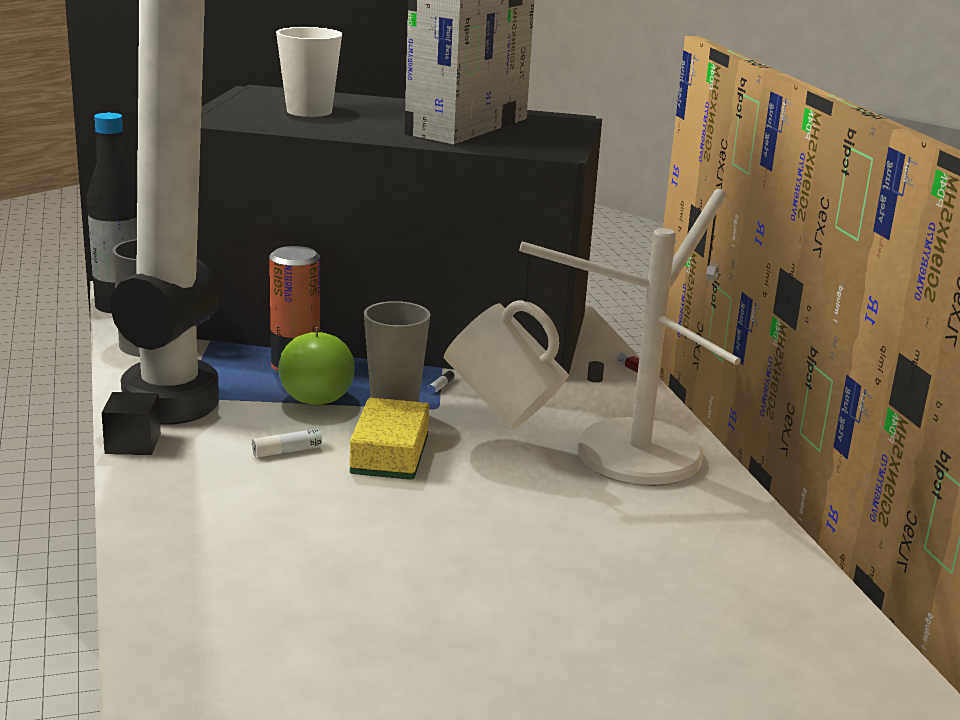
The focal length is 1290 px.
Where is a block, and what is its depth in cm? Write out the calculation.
Pixel: (131, 423)
Opposite edges: (131, 392), (131, 454)
Span in the image = 454 - 392 = 62 px
True span ≈ 6.0 cm
Depth = focal length · true span / span in the image = 1290 · 6.0 / 62 = 124.8 cm
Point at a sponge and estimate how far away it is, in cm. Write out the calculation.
Pixel: (389, 438)
Opposite edges: (353, 435), (425, 441)
Span in the image = √((425 - 353)² + (441 - 435)²) = 72 px
True span ≈ 6.8 cm
Depth = focal length · true span / span in the image = 1290 · 6.8 / 72 = 121.8 cm
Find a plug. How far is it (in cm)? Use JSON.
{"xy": [629, 361], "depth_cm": 145.6}
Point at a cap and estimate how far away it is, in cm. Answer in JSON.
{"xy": [595, 371], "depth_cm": 141.6}
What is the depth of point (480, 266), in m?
1.38
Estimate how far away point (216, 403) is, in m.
1.31
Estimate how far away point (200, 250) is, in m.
1.43
